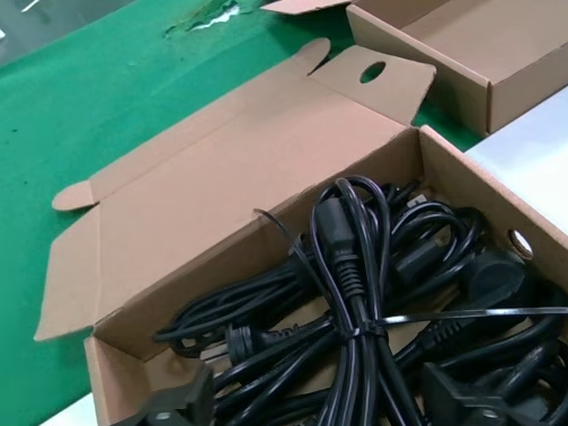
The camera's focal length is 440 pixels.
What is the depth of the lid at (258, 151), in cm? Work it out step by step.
Actual size: about 32.5 cm
Edge pixels: (47, 278), (409, 61)
Size in pixels = sqrt((409 - 47)^2 + (278 - 61)^2) = 422 px
Depth = focal length * actual size / size in pixels = 440 * 32.5 / 422 = 33.9 cm
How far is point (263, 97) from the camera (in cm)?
42.2
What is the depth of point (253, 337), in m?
0.242
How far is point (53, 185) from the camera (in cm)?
45.4
